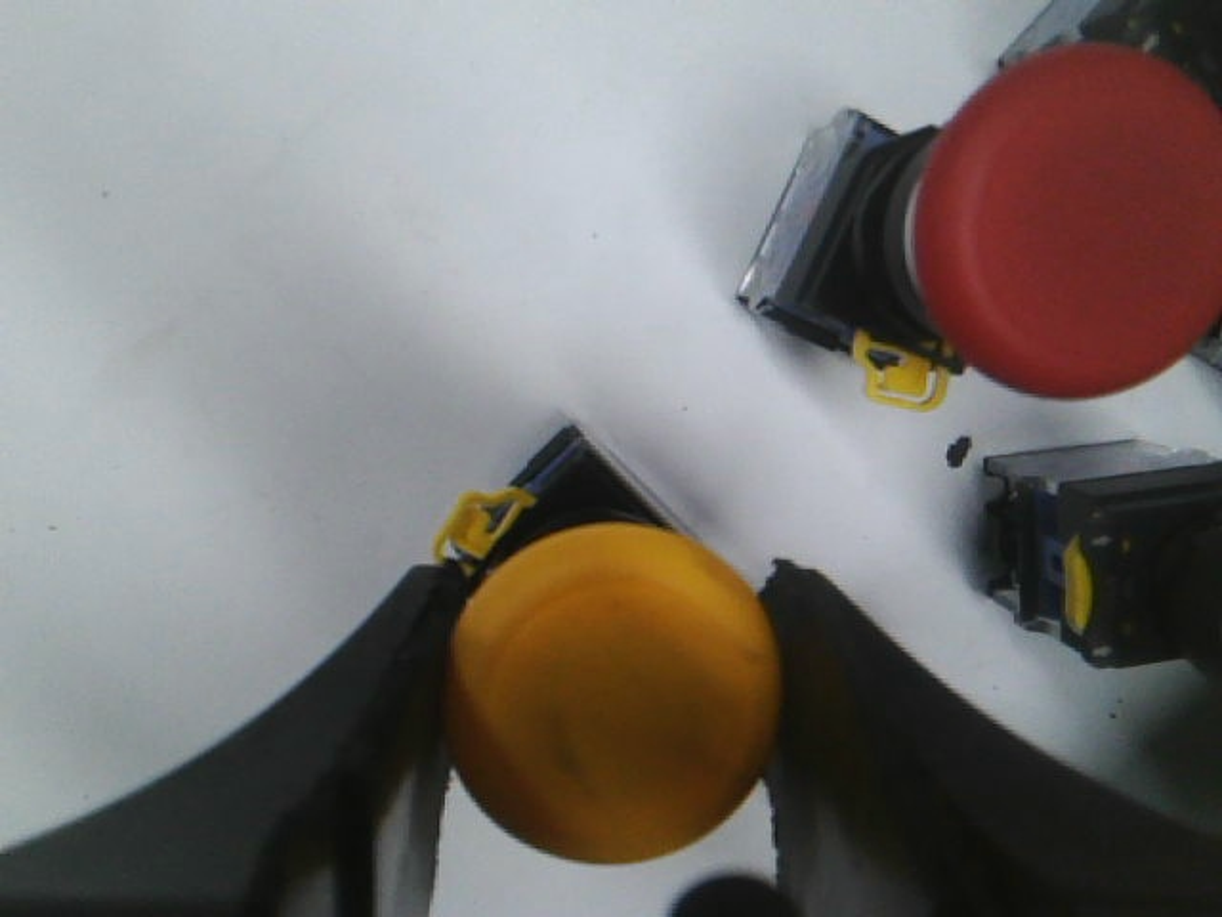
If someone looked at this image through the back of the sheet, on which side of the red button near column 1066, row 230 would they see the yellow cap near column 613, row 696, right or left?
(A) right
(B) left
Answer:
(A)
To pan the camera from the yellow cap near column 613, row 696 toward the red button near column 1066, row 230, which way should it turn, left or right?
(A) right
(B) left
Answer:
(A)
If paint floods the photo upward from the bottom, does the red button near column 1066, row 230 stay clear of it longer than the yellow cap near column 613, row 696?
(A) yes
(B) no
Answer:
(A)
